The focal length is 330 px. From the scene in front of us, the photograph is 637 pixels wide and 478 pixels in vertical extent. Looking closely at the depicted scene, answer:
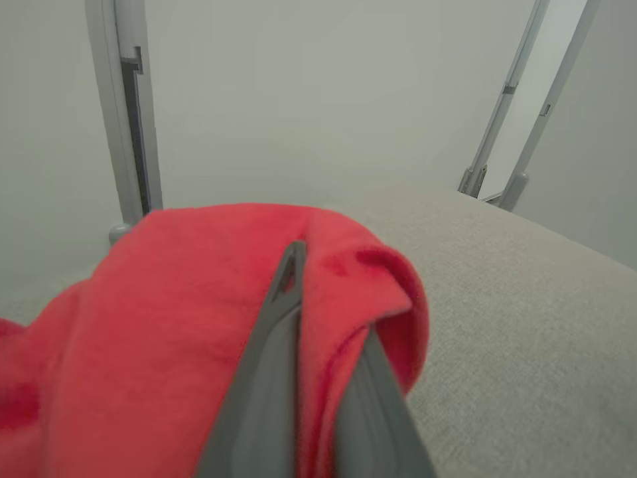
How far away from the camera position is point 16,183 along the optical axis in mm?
405

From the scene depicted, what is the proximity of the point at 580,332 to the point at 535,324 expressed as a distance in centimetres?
4.3

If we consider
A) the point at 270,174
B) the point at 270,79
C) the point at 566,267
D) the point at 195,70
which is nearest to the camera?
the point at 566,267

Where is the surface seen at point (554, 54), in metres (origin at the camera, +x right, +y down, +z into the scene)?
(0.706, -0.553, 0.927)

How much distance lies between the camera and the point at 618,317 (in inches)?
11.70

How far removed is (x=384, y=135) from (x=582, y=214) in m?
0.523

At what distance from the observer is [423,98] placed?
2.596 feet

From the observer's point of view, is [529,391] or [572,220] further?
[572,220]

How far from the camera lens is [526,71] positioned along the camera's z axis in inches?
38.76

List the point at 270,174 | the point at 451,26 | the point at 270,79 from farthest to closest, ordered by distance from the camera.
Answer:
the point at 451,26 → the point at 270,174 → the point at 270,79

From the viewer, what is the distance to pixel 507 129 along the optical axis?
107.8 cm

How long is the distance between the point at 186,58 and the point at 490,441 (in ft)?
1.757

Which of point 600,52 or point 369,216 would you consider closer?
point 369,216

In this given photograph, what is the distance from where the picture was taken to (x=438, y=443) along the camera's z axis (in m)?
0.170

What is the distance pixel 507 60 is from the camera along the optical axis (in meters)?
0.924

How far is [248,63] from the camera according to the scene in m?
0.503

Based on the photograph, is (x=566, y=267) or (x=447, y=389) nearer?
(x=447, y=389)

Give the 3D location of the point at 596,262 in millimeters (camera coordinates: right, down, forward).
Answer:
(343, 29, 391)

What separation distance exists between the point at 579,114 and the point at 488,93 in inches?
11.50

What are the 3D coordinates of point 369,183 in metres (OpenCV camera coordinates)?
(0.133, -0.141, 0.832)

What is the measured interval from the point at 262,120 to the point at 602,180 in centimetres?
77.6

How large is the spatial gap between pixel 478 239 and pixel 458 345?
7.52 inches

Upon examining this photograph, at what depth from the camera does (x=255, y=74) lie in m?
0.519
